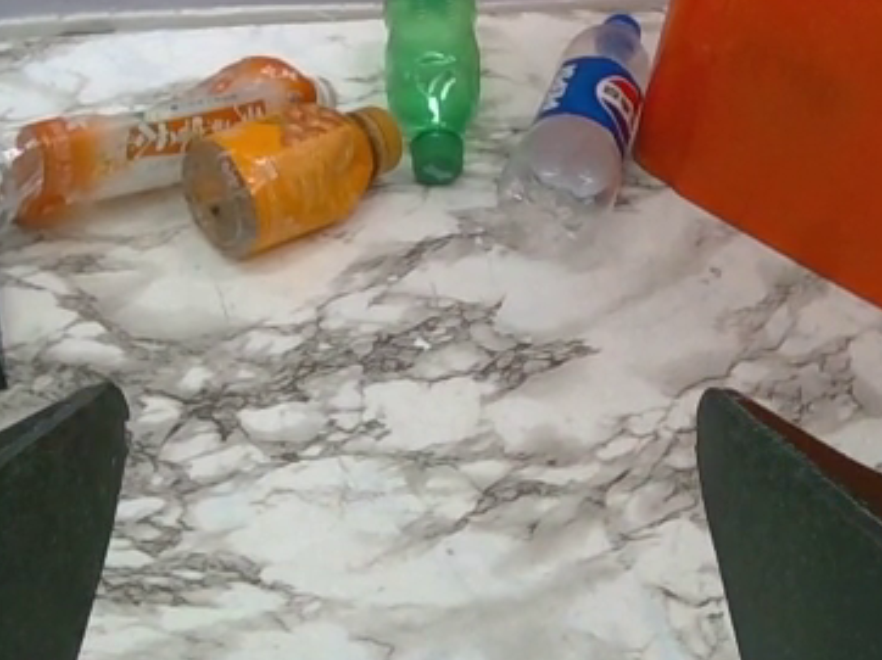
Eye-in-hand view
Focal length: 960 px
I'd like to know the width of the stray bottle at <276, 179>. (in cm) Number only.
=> 6.2
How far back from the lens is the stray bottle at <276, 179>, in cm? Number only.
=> 48.0
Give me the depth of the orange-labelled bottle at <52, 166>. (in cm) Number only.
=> 44.9
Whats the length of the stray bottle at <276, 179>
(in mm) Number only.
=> 122
